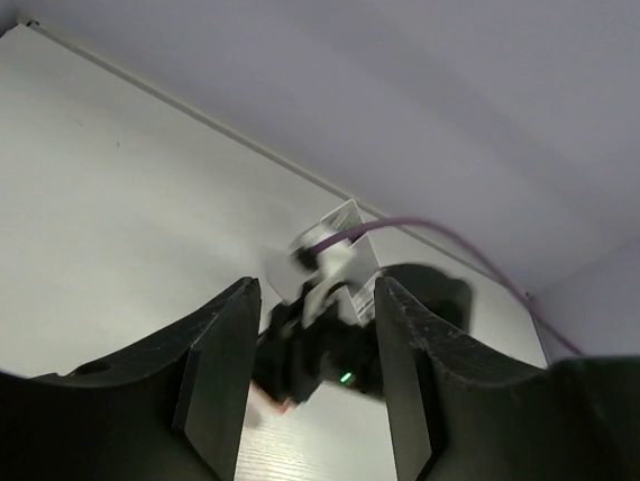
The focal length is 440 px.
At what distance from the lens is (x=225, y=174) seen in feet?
2.226

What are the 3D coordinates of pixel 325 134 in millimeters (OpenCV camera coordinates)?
(9, -191, 788)

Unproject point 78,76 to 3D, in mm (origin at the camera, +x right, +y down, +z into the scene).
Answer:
(-339, -229, 618)

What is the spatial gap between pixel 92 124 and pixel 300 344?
429 millimetres

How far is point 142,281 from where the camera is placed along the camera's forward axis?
0.497 metres

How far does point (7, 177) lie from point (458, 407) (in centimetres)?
55.8

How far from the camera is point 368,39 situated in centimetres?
66.0

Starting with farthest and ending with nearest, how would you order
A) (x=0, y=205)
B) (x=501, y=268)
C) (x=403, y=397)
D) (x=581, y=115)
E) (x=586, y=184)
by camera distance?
(x=501, y=268)
(x=586, y=184)
(x=581, y=115)
(x=0, y=205)
(x=403, y=397)

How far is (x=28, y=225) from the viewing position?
459 mm

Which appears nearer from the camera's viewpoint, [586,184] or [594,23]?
[594,23]

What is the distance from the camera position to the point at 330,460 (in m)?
0.502

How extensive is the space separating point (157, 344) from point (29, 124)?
1.854 ft

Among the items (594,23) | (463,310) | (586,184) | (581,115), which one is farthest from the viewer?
(586,184)

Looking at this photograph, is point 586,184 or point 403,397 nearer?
point 403,397

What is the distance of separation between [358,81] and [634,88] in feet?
1.496

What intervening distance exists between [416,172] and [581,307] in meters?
0.522

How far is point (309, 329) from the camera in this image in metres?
0.373

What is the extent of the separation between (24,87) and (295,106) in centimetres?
38.5

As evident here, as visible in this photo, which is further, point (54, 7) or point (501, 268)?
point (501, 268)

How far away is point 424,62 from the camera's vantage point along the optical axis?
2.244 ft

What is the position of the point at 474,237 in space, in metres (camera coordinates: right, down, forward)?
(0.345, -0.006, 0.971)

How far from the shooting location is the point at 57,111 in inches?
22.20

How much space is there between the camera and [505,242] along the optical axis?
0.979 metres
